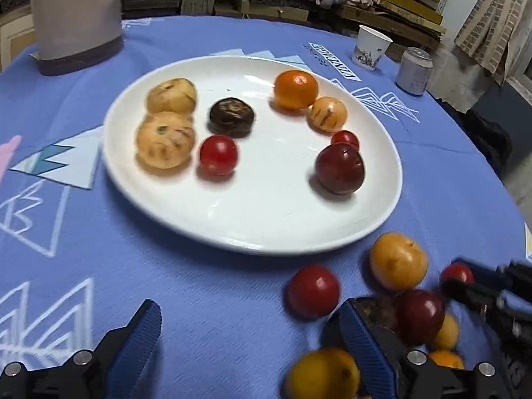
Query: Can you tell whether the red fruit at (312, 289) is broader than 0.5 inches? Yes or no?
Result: Yes
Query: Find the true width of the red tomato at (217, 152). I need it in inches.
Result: That'd be about 1.1 inches.
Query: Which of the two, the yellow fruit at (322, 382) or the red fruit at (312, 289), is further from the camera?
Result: I'd go with the red fruit.
